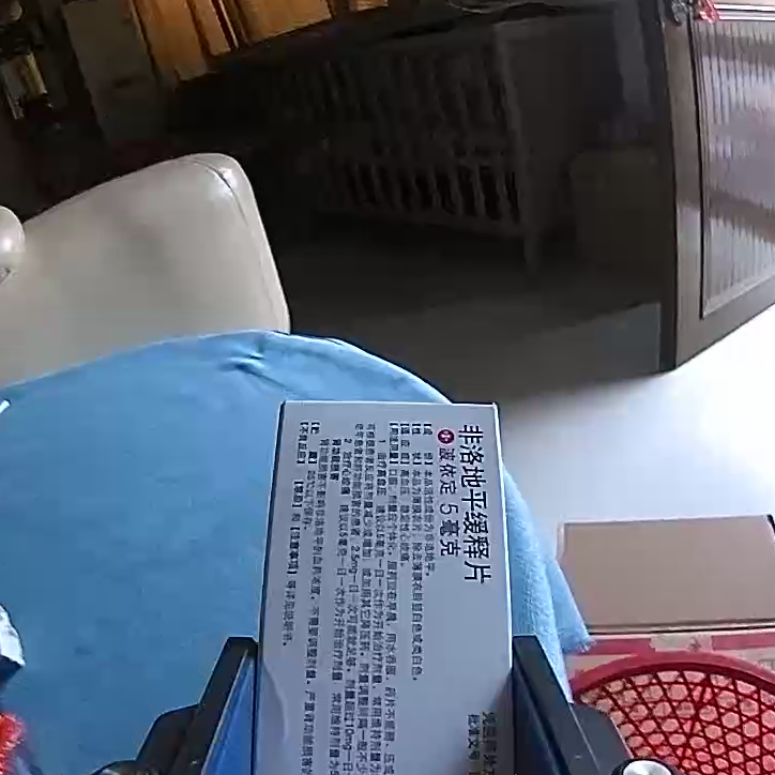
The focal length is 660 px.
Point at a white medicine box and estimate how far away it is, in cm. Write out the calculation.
Pixel: (383, 640)
Opposite edges: (262, 684), (506, 684)
Size in the image = 506 - 262 = 244 px
Actual size ≈ 4.1 cm
Distance from the camera = focal length · actual size / size in the image = 660 · 4.1 / 244 = 11.1 cm
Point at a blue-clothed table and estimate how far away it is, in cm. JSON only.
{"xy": [121, 501], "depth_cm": 52.8}
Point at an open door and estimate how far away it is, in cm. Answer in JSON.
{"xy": [753, 158], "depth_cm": 130.0}
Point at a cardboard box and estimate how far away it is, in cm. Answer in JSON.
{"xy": [683, 571], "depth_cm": 55.4}
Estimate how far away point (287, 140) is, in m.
2.400
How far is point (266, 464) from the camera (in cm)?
51.9
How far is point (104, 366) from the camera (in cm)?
75.6
